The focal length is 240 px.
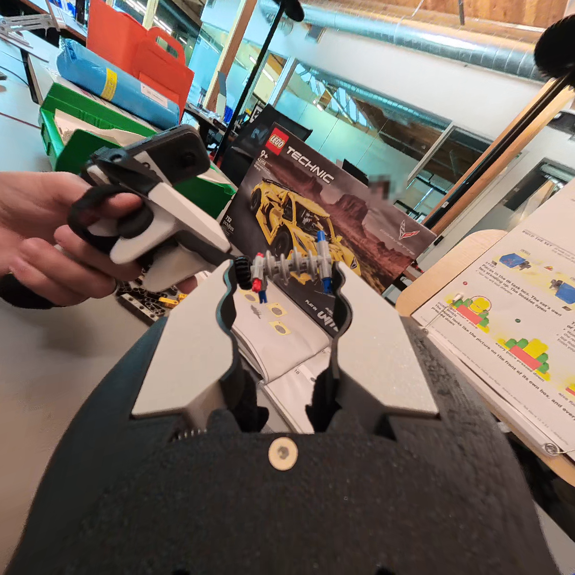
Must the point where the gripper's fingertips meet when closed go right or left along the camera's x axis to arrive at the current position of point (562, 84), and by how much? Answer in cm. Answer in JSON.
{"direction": "right", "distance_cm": 124.2}

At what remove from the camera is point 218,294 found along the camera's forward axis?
10.3cm

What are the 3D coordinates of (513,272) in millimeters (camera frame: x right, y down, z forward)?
(364, -24, 389)

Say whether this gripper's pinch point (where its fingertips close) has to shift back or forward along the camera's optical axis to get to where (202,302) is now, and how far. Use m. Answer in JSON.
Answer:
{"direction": "back", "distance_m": 0.054}

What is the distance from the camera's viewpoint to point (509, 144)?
3.931ft

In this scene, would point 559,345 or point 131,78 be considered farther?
point 131,78

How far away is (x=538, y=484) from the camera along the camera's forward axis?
1026mm

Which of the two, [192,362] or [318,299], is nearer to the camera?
[192,362]

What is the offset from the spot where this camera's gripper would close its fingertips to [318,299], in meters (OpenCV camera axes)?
(0.065, 0.041, 0.345)

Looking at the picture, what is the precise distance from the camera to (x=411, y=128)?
3.886 m

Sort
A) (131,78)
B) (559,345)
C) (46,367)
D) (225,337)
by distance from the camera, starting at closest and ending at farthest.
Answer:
(225,337), (46,367), (559,345), (131,78)

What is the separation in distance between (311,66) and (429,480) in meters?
6.449

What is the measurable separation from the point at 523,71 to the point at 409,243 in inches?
129.85

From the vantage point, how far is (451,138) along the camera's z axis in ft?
11.566

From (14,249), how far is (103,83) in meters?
1.061

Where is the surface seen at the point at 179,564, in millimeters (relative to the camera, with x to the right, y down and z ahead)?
(-17, 43, 37)

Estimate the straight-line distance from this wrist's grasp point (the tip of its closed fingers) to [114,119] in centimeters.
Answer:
59.2

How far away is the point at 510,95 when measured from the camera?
9.560ft

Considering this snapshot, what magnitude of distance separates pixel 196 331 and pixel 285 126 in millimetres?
1686

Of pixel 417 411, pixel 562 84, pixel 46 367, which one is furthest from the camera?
pixel 562 84

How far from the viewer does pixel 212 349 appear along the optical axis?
0.078 meters

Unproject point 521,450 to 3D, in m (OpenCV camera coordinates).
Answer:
(1.817, 1.266, 1.873)

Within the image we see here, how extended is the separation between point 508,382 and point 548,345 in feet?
0.257

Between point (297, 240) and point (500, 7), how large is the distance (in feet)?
15.149

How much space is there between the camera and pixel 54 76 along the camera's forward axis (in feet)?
2.551

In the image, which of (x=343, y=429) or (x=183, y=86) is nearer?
(x=343, y=429)

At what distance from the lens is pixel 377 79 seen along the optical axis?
3921mm
